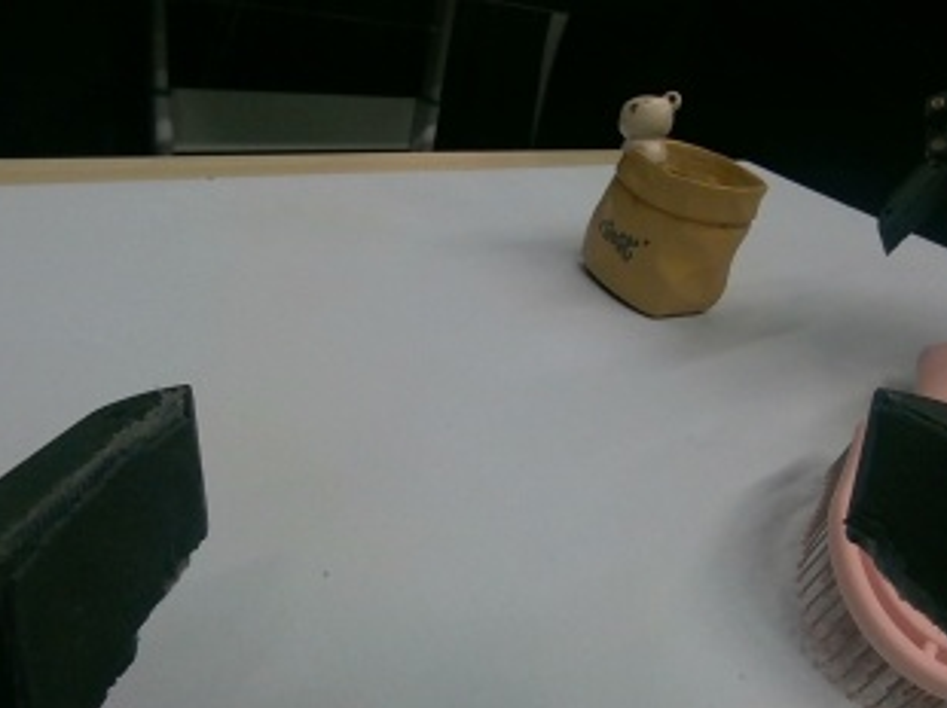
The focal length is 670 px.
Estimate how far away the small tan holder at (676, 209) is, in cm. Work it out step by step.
True span ≈ 7.4 cm
Edges: (604, 201), (734, 256)
Span in pixels = √((734 − 604)² + (256 − 201)²) = 141 px
Distance = focal length × true span / span in pixels = 670 × 7.4 / 141 = 35.2 cm
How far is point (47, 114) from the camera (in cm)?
124.8
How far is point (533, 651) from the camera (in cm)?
18.0
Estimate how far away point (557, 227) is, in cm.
45.3
